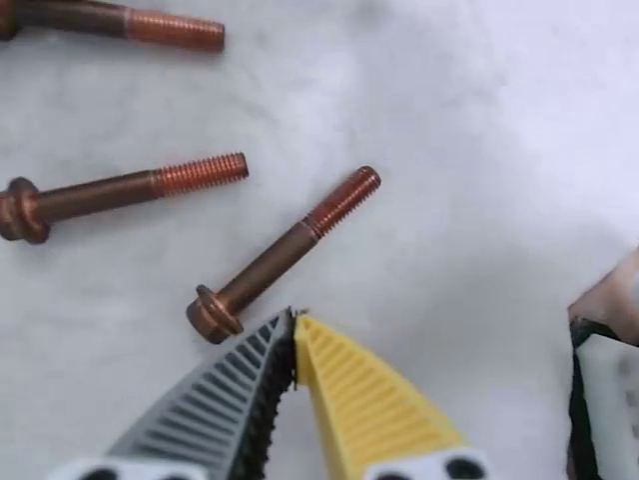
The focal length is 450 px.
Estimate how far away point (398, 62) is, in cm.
15.6
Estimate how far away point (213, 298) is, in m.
0.144
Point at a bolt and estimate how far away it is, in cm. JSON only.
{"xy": [285, 255], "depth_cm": 14.6}
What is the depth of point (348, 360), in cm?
10.3
